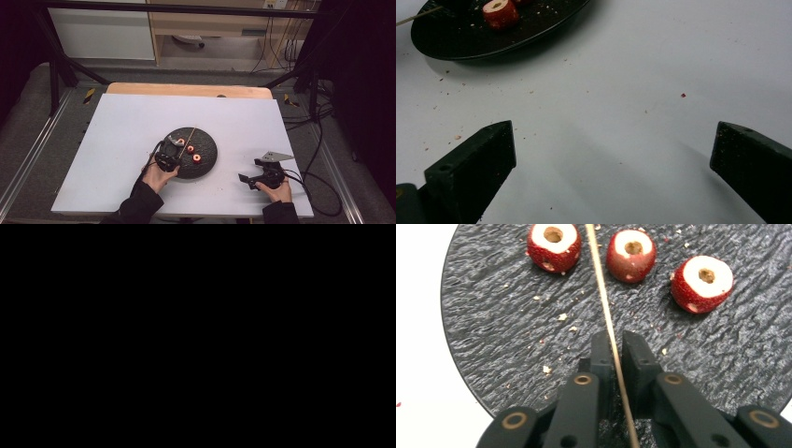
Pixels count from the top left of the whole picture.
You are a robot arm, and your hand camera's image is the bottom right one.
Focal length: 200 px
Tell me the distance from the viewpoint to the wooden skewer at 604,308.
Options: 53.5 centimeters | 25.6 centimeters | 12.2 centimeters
12.2 centimeters
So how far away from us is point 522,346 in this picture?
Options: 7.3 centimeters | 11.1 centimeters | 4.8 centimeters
11.1 centimeters
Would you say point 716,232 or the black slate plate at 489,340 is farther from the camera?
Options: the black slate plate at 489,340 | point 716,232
point 716,232
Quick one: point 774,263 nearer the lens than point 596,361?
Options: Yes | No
No
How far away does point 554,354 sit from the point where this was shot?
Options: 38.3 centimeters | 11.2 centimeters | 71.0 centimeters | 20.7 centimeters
11.2 centimeters
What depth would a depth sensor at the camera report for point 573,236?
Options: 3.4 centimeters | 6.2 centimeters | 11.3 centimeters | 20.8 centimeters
11.3 centimeters
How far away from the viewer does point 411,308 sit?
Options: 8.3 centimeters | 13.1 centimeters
13.1 centimeters
